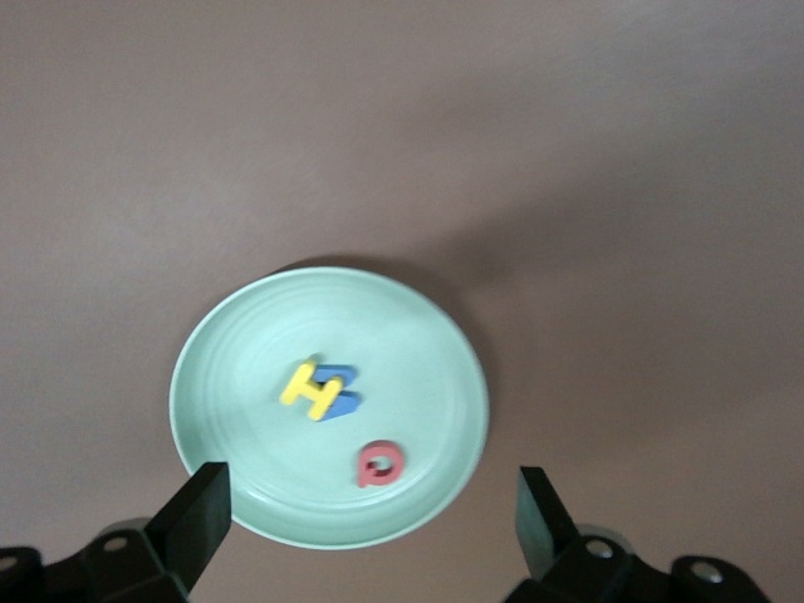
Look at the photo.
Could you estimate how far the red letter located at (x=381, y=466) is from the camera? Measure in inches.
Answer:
Approximately 13.5 inches.
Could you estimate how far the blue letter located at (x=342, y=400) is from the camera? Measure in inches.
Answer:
Approximately 12.8 inches.
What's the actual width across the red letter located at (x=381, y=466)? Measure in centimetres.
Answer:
Approximately 3.2 centimetres.
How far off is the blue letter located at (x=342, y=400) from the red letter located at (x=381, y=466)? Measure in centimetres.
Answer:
Approximately 5.9 centimetres.
